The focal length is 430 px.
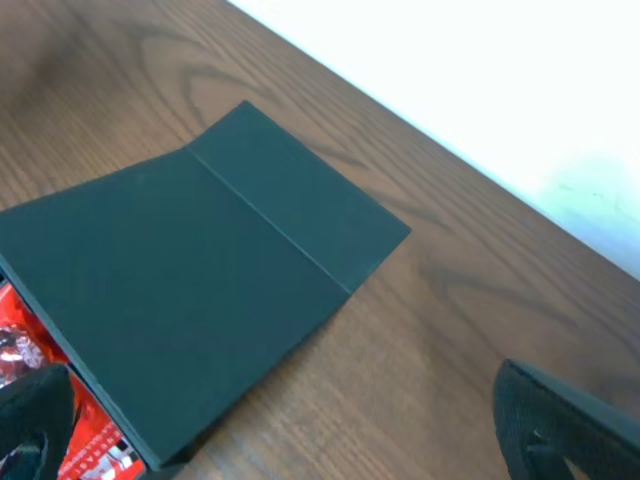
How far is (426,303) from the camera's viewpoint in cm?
34.3

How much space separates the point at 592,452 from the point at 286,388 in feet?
0.859

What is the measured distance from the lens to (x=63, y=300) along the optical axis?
252 millimetres

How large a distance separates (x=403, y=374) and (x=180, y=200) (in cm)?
21.7

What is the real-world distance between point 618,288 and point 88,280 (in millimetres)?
390

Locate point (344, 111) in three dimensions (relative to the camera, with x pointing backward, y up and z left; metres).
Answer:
(-0.415, 0.122, -0.022)

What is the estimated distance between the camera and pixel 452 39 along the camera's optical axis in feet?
1.183

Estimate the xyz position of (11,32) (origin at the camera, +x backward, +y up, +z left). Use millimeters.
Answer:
(-440, 230, 341)

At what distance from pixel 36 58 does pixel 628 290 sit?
589mm

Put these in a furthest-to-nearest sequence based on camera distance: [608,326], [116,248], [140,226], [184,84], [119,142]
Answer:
[184,84]
[119,142]
[608,326]
[140,226]
[116,248]

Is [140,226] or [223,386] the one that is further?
[140,226]

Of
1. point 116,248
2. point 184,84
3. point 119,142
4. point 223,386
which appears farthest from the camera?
point 184,84

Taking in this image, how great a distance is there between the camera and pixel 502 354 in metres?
0.331

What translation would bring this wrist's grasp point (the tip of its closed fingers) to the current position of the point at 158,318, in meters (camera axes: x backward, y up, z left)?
(-0.174, -0.016, 0.094)

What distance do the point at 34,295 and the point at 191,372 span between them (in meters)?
0.108

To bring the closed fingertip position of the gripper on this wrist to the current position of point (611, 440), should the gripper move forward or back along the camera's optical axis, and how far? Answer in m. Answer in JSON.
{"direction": "back", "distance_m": 0.028}

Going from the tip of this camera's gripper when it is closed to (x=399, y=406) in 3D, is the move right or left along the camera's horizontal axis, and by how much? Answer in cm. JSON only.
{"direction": "right", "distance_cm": 6.5}

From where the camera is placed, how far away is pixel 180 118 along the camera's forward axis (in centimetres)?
40.3

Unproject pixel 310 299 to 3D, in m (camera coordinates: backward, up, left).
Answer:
(-0.325, -0.044, 0.008)

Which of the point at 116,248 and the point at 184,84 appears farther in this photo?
the point at 184,84

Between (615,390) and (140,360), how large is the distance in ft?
1.064

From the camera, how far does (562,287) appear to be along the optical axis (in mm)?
354

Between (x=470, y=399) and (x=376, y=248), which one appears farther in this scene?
(x=376, y=248)

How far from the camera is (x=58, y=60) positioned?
42.6cm

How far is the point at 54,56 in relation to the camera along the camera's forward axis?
0.429m

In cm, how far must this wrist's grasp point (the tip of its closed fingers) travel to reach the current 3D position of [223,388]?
17.5

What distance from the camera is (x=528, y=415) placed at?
0.085 m
